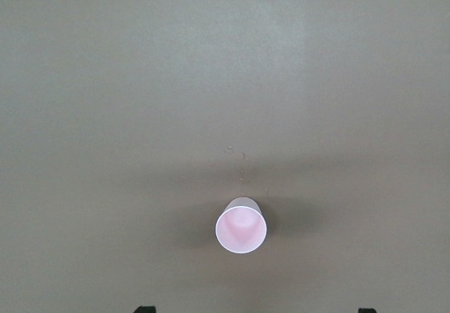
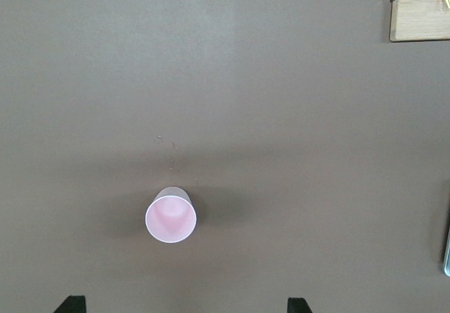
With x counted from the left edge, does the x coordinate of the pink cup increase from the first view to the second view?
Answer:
no
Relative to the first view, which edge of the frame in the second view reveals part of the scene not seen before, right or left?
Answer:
right
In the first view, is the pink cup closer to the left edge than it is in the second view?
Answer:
no
